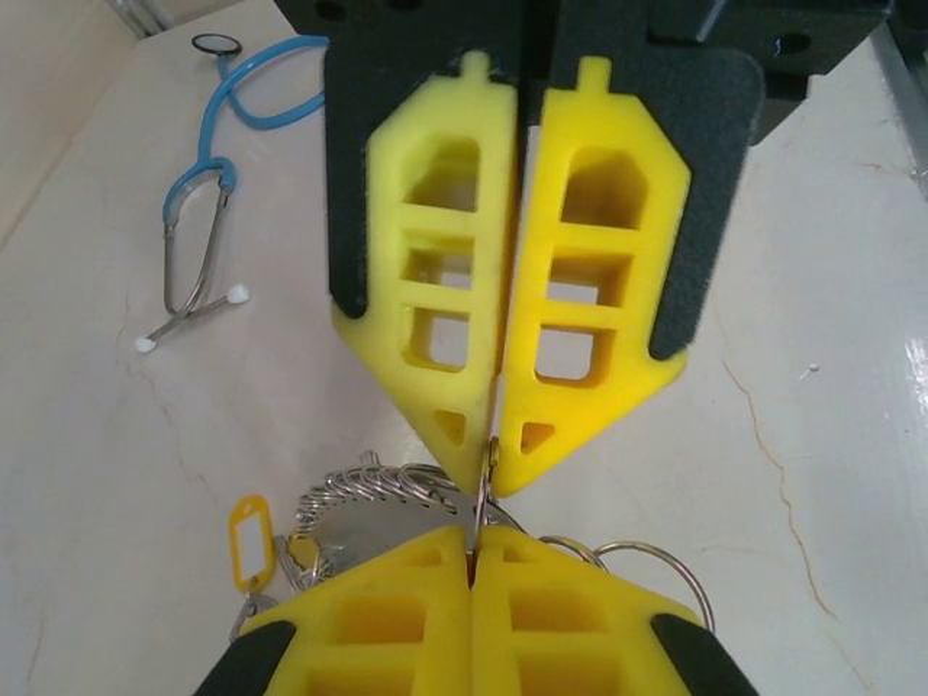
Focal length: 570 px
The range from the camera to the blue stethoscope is 56.7 centimeters.
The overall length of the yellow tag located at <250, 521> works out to 4.7 centimeters.
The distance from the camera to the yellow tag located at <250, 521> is 27.8 centimeters.
